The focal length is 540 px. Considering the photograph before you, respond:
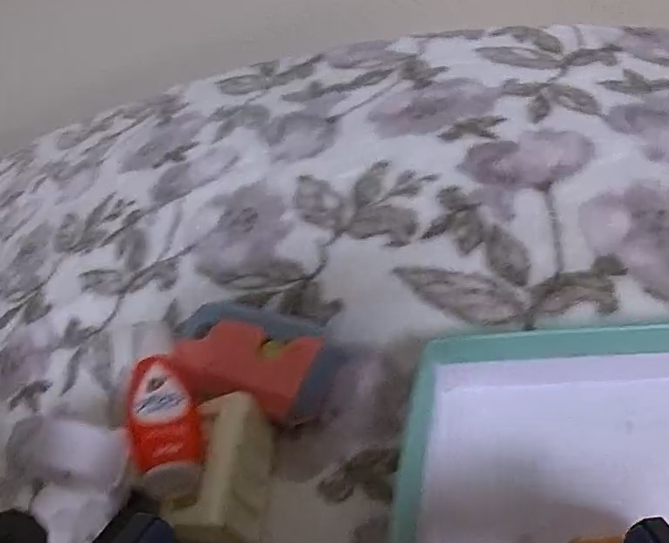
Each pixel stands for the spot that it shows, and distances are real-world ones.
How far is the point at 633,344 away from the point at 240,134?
0.947ft

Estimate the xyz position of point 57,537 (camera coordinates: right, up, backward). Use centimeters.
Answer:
(-13.5, -11.7, -20.6)

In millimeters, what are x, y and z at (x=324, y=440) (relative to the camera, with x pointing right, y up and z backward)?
(-4, -63, -196)

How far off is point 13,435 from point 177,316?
0.405 feet

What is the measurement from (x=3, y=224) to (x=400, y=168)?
0.379m

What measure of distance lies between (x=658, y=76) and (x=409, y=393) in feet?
0.834

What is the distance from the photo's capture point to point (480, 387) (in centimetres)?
18.5

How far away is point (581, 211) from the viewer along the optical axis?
22.5cm

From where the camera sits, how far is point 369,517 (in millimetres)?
171

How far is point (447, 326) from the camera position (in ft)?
0.685

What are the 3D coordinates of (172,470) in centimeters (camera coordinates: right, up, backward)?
(-5.5, -6.3, -16.3)

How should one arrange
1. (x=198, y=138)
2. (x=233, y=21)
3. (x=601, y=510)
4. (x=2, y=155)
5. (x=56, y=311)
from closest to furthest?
(x=601, y=510) < (x=56, y=311) < (x=198, y=138) < (x=233, y=21) < (x=2, y=155)

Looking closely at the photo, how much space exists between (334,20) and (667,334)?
0.350 meters

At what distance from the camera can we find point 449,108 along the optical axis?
305mm

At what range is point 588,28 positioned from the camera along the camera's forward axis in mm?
329

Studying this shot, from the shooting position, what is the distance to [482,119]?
28.9cm

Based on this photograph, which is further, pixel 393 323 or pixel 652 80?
pixel 652 80

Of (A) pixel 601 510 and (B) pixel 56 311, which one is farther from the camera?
(B) pixel 56 311

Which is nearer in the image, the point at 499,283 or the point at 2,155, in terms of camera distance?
the point at 499,283

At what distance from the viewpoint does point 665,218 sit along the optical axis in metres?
0.208

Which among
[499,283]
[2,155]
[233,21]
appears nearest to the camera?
[499,283]

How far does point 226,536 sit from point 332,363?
0.079 metres

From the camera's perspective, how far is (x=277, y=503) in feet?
0.609
